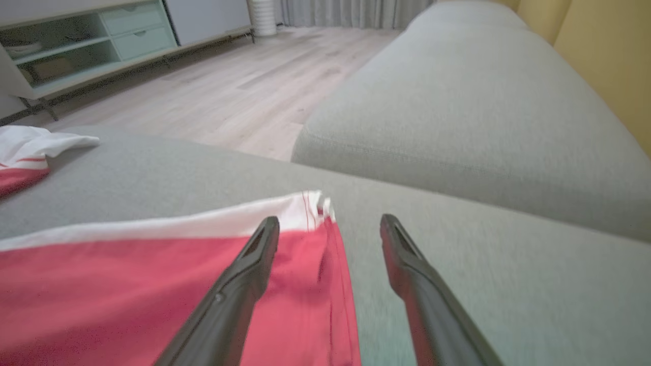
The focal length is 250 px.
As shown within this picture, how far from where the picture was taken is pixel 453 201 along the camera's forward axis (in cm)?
24.9

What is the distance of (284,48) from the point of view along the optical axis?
7.838ft

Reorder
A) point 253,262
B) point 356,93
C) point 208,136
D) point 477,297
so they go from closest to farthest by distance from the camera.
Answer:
point 253,262 → point 477,297 → point 356,93 → point 208,136

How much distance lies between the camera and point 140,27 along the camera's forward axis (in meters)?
1.650

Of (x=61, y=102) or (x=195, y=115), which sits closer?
(x=195, y=115)

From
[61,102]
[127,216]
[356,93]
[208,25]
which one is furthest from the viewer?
[208,25]

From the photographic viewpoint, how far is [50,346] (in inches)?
4.61

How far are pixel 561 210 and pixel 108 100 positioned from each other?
226.3 centimetres

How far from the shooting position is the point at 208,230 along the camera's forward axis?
17.7cm

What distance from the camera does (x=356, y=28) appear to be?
3054mm

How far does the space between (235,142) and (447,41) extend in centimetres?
87.2

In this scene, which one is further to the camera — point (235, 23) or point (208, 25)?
point (235, 23)

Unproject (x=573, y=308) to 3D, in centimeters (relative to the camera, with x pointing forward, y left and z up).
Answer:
(15.0, -15.6, -6.6)

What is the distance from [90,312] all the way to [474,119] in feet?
1.549

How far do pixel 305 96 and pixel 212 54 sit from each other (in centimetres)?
158.0

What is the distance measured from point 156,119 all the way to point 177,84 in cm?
59.7

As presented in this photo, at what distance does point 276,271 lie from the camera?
154 millimetres

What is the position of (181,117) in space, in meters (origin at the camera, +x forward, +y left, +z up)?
(1.334, 0.776, 0.461)

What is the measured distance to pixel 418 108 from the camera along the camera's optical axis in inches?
16.30

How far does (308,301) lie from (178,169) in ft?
0.773

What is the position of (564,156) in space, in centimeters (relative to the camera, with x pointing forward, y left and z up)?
(31.9, -31.5, 6.1)

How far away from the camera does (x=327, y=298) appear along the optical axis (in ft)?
0.479

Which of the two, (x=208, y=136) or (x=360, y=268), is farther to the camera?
(x=208, y=136)
